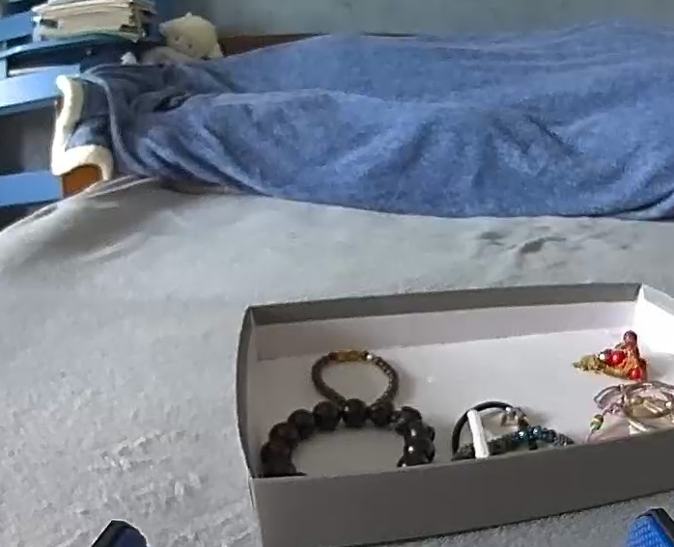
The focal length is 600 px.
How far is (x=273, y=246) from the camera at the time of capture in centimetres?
65.9

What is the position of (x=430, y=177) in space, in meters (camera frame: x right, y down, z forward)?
(0.150, -0.160, 0.961)

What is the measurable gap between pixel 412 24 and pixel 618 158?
37.83 inches

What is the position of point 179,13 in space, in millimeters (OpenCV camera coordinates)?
(-488, -805, 1656)

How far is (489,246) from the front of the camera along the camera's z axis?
0.64 metres

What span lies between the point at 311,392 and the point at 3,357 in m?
0.23

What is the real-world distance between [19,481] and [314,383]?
17.3cm

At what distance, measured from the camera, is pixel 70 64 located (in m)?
1.28

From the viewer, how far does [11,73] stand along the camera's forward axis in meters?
1.28

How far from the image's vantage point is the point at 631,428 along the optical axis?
0.916ft

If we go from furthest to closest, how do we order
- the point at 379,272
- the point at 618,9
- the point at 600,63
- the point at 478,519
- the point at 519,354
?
the point at 618,9
the point at 600,63
the point at 379,272
the point at 519,354
the point at 478,519

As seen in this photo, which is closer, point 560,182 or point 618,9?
point 560,182

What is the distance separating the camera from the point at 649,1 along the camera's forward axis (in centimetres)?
162.4

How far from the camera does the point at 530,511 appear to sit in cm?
21.4

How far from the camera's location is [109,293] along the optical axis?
51.3cm

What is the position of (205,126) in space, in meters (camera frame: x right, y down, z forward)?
(-0.228, -0.257, 0.993)

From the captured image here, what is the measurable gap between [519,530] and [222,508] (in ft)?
0.41

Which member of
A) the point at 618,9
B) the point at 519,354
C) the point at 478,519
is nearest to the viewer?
the point at 478,519

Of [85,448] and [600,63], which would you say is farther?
[600,63]

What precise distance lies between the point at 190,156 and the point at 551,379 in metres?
0.79

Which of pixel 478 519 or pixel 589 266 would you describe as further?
pixel 589 266

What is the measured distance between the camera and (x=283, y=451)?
0.26 metres

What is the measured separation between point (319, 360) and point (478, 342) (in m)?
0.11
